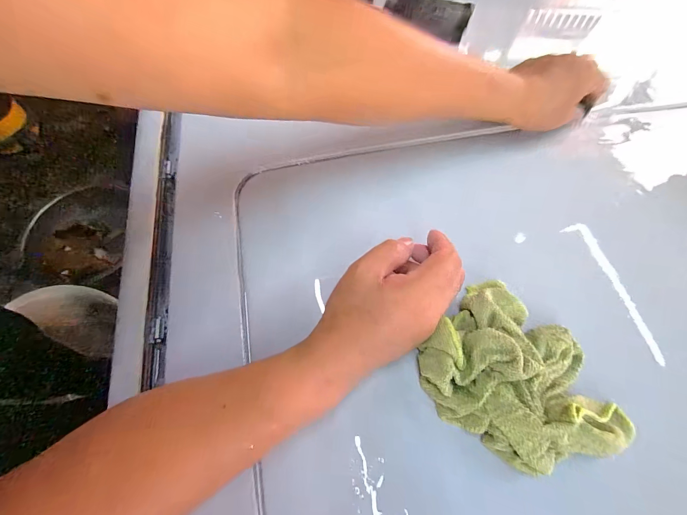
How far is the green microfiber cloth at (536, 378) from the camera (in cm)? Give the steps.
Edge pixels: (441, 319), (625, 449)
Real span ≈ 17.9 cm
Apparent span = sqrt((625 - 441)^2 + (449 - 319)^2) = 225 px
Focal length ≈ 300 px
Distance from the camera = focal length * real span / apparent span = 300 * 17.9 / 225 = 23.9 cm
